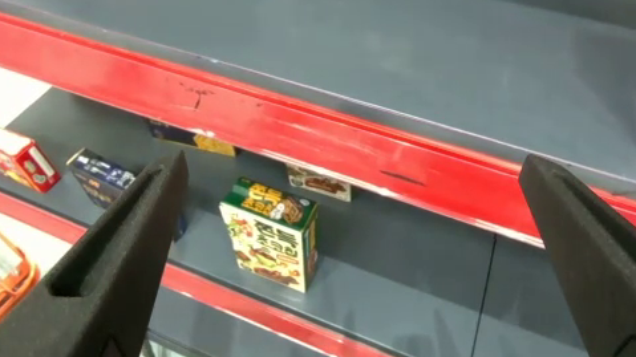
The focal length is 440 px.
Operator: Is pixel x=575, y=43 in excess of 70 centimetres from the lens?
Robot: no
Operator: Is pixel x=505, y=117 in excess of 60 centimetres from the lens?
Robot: no
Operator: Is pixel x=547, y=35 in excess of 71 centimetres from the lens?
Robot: no
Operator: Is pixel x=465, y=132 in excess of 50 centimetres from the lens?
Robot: no
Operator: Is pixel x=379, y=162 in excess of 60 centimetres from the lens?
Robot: no
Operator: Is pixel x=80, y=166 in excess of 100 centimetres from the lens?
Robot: no
